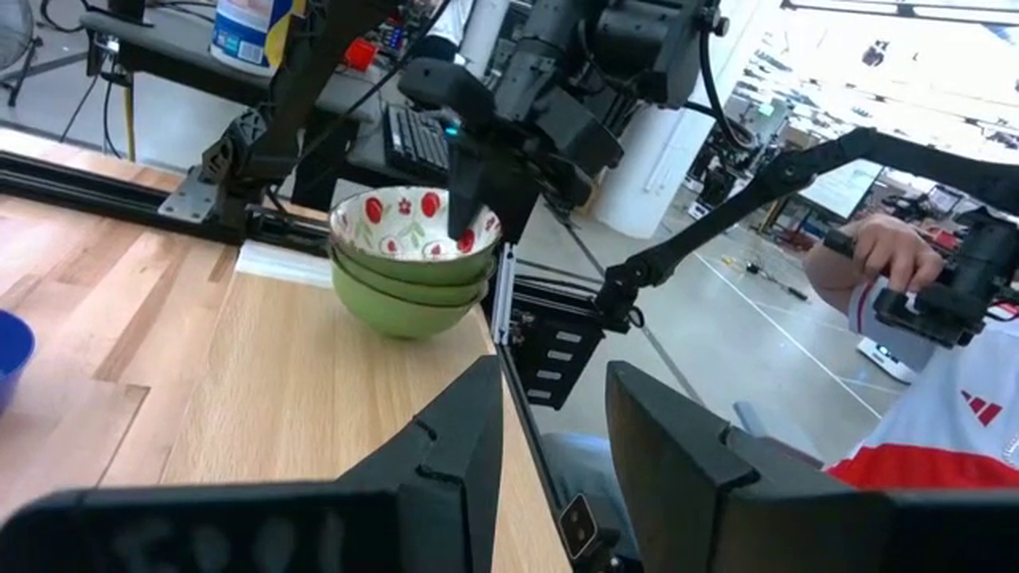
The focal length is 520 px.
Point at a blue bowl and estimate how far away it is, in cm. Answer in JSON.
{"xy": [16, 333], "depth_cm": 39.1}
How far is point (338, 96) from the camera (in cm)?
101.1
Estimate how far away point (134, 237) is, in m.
0.609
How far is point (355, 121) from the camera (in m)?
0.989
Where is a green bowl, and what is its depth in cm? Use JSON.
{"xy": [402, 319], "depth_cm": 34.8}
